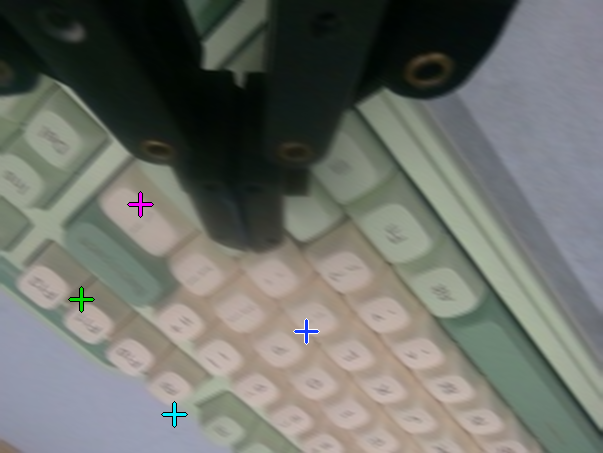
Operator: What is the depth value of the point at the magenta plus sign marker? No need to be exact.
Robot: roughly 11 centimeters
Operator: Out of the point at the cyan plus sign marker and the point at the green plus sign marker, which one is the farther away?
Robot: the point at the cyan plus sign marker
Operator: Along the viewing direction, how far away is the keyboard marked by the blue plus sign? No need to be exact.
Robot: roughly 13 centimeters
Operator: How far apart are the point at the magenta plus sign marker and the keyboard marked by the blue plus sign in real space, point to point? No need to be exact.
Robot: roughly 6 centimeters
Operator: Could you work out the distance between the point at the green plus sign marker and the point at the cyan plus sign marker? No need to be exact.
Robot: roughly 13 centimeters
